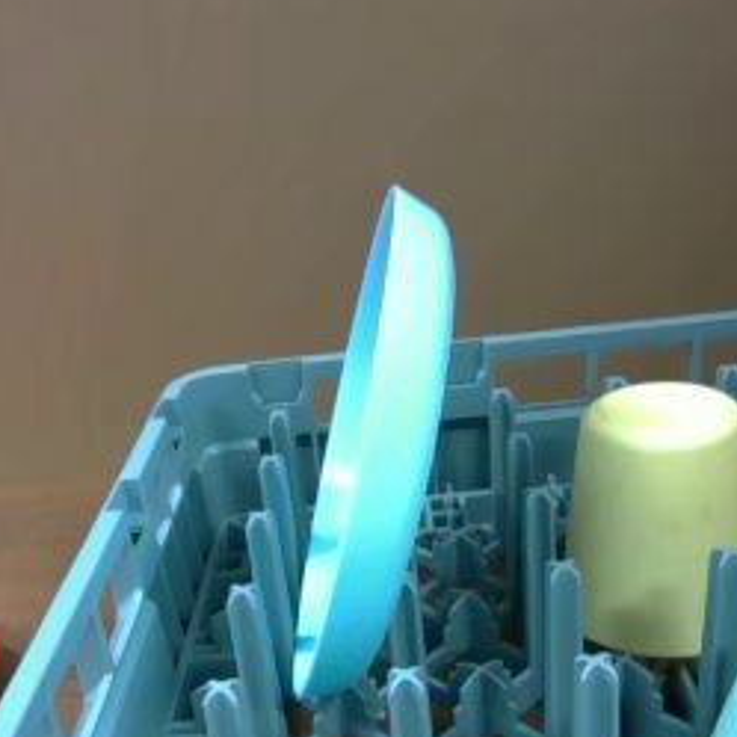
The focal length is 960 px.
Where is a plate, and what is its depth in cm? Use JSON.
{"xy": [374, 457], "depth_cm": 25.5}
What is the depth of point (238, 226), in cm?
55.3
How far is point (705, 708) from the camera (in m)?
0.318
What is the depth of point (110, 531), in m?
0.333
